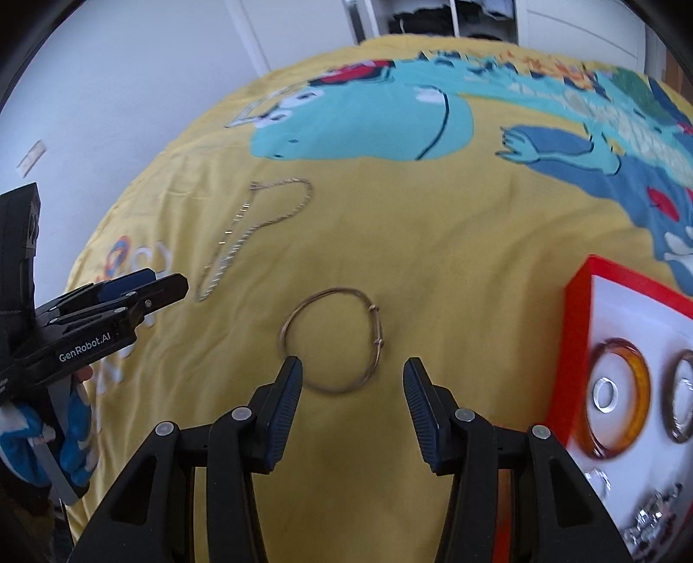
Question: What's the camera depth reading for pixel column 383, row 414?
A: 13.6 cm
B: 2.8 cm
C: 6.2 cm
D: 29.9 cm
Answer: A

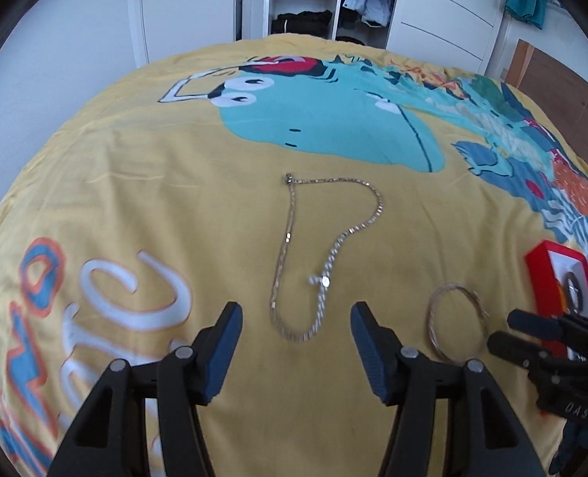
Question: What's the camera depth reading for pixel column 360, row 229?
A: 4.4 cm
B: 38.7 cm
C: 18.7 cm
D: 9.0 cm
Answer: C

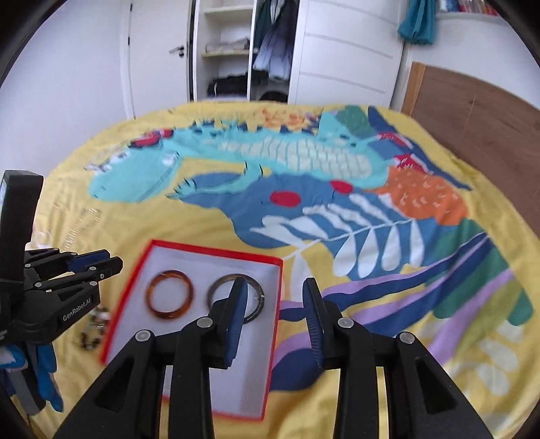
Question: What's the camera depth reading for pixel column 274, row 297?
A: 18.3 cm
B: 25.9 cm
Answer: B

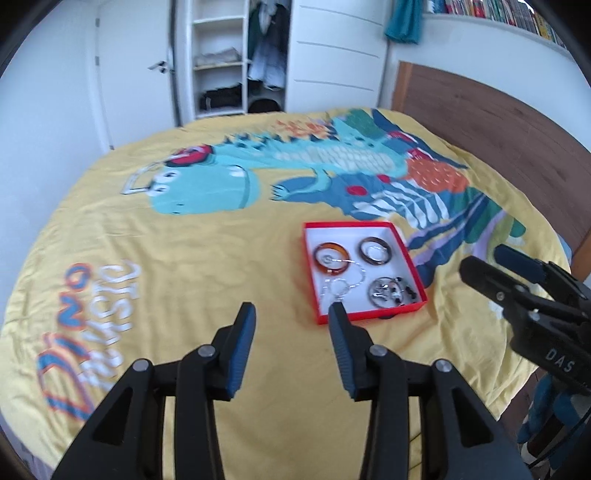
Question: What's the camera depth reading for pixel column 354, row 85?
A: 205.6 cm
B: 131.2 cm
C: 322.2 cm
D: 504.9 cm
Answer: B

